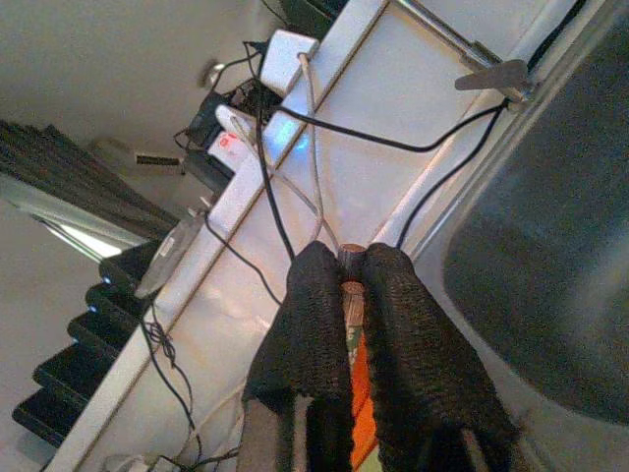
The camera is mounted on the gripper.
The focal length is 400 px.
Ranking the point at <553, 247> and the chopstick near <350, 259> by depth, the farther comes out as the point at <553, 247>.
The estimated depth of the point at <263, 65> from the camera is 47.3 cm.
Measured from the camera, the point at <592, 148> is 40.2 cm away.
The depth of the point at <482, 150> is 48.1 cm.
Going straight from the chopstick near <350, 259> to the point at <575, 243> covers 40.6 cm.
